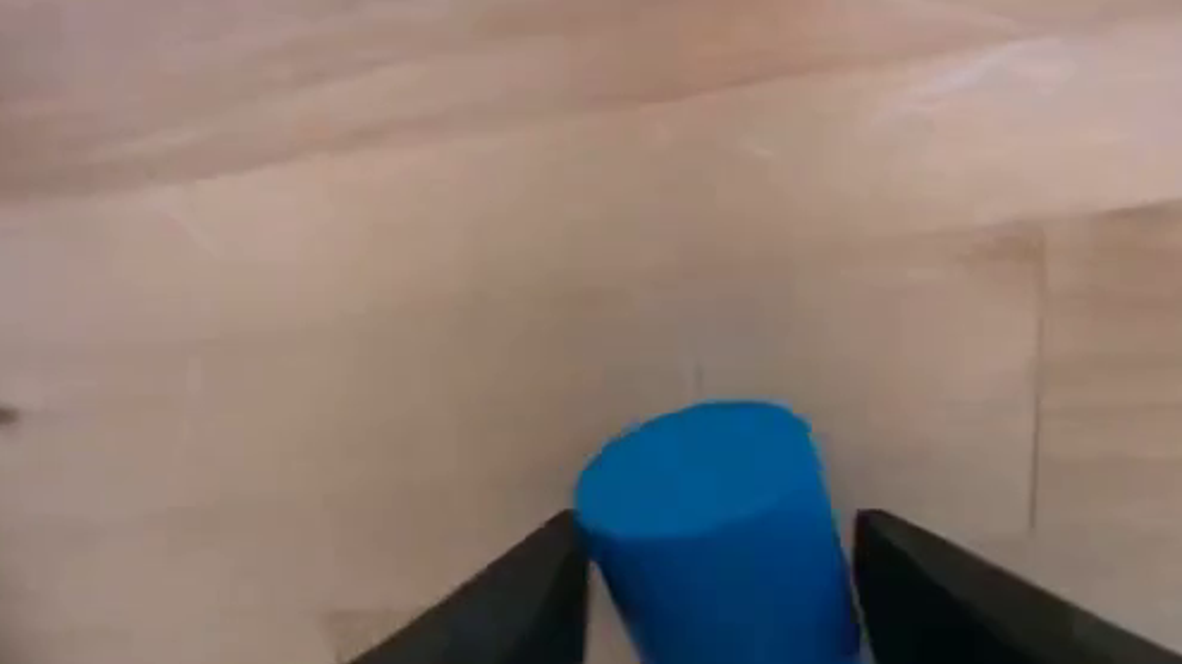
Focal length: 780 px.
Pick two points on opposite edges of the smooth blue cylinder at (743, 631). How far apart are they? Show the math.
True size ≈ 2.8 cm
Edge pixels: (642, 660), (852, 602)
Size in pixels = √((852 - 642)² + (660 - 602)²) = 218 px
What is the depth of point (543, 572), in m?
0.082
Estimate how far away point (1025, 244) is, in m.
0.102
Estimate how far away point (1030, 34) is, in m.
0.091
